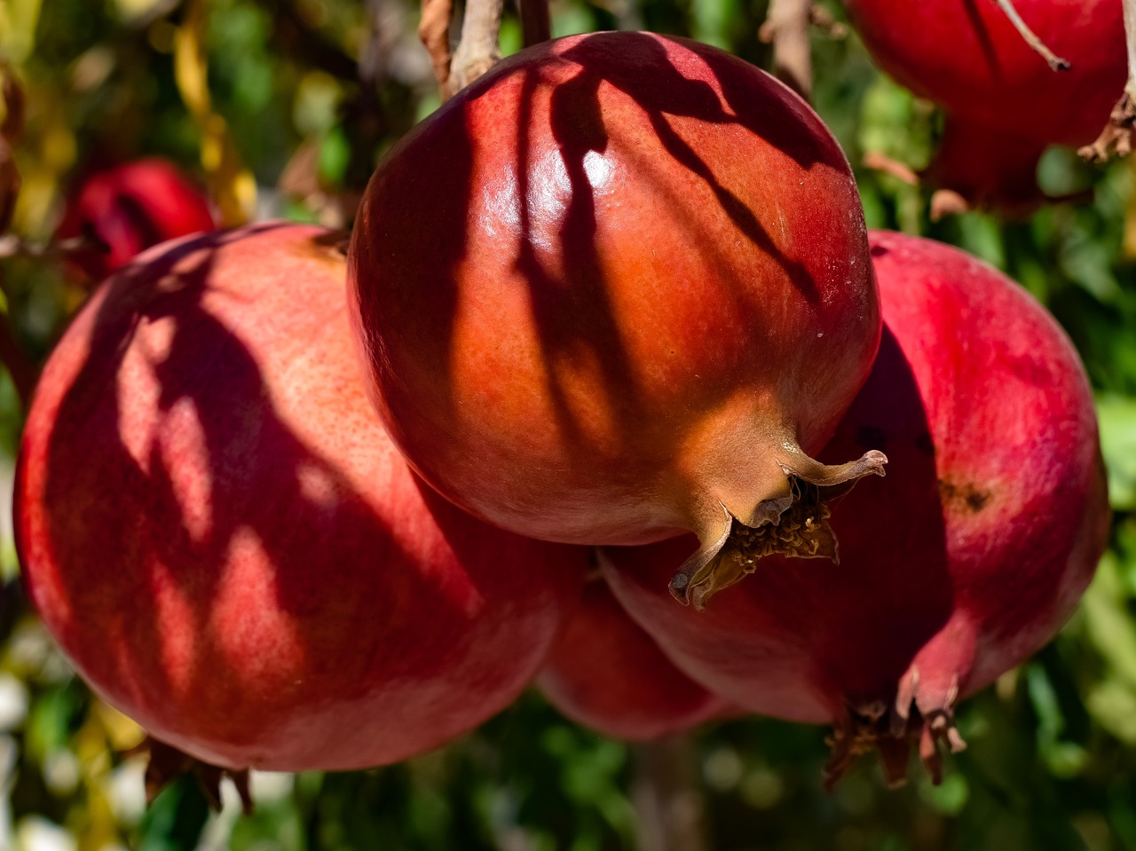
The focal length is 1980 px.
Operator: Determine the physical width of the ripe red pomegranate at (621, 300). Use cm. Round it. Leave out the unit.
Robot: 9
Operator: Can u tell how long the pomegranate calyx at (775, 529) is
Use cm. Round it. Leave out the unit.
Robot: 4
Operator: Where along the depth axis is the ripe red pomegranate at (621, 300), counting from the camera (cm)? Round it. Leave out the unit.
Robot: 31
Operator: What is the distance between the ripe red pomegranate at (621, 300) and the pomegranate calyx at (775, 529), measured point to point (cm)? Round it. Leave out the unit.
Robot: 5
